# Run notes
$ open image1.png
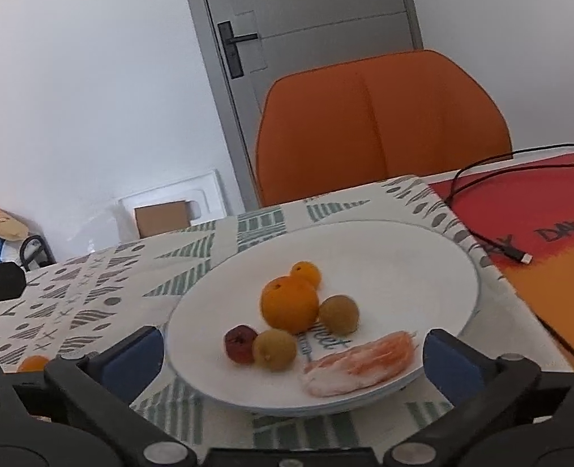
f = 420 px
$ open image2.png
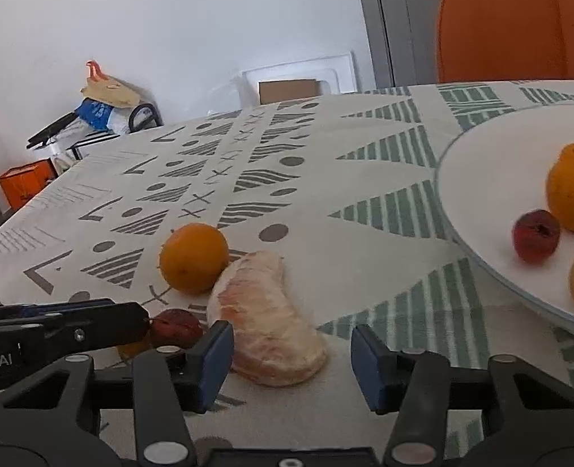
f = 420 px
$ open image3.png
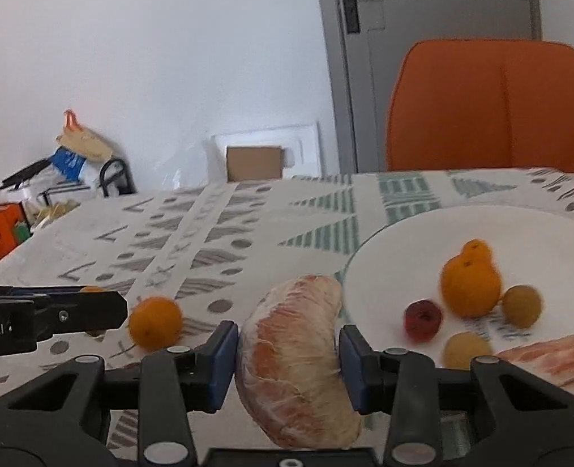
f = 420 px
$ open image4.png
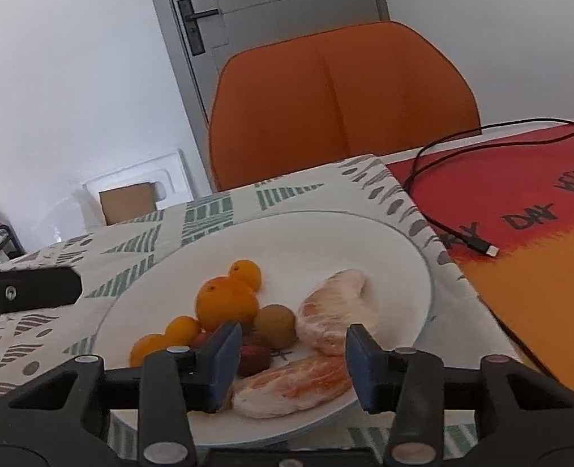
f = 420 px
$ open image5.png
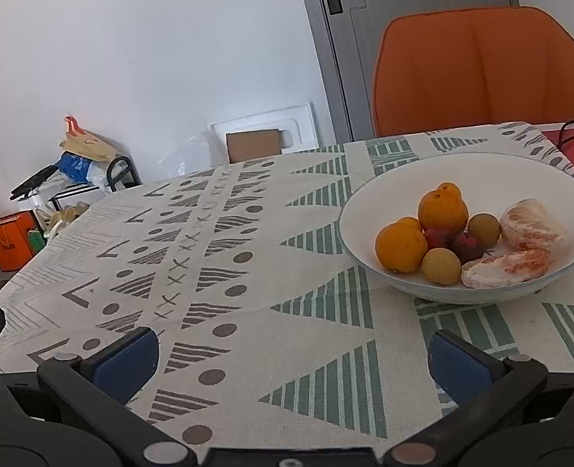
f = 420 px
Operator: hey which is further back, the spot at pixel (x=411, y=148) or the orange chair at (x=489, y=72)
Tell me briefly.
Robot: Probably the orange chair at (x=489, y=72).
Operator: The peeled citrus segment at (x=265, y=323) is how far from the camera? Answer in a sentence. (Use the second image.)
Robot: That's 0.18 metres.
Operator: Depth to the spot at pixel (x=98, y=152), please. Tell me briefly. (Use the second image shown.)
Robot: About 0.52 metres.
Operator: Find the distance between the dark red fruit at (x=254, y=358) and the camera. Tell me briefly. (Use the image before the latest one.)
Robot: Estimated at 0.23 metres.
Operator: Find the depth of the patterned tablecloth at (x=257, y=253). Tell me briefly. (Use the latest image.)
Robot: About 0.39 metres.
